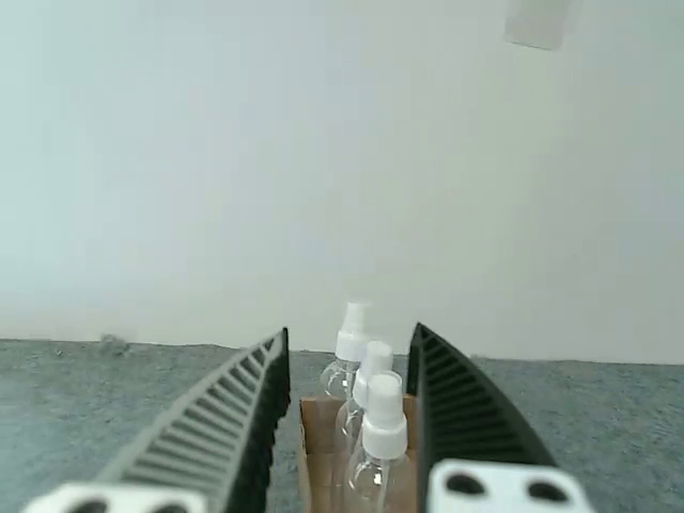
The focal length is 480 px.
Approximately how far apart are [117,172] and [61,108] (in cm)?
7.2

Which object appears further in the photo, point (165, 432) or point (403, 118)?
point (403, 118)

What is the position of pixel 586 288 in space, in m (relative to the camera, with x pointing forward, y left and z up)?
(0.529, -0.269, -0.030)

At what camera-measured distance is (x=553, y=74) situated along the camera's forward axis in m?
0.438

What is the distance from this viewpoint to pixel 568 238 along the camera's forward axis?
0.506m

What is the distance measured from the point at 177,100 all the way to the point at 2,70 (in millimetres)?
156

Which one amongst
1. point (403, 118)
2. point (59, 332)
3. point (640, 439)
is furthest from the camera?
point (59, 332)

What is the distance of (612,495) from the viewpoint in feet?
1.060

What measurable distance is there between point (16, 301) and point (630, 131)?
657mm

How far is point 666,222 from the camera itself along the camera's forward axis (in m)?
0.498

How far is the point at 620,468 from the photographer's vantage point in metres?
0.344

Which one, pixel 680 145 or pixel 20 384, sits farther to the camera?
pixel 680 145

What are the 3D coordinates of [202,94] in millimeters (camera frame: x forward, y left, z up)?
(440, 125, 151)

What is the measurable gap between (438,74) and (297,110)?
0.132 meters

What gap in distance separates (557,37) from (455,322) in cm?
29.9

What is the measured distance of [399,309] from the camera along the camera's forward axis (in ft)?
1.770

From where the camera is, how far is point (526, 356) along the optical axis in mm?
567

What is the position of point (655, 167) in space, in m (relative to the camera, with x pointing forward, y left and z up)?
(0.475, -0.310, 0.091)

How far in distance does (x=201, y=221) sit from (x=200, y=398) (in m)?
0.418

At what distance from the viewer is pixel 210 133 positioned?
0.455 metres

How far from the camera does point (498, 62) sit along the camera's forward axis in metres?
0.433

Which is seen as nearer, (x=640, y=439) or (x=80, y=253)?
(x=640, y=439)

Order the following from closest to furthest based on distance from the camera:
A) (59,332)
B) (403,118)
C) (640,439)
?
1. (640,439)
2. (403,118)
3. (59,332)
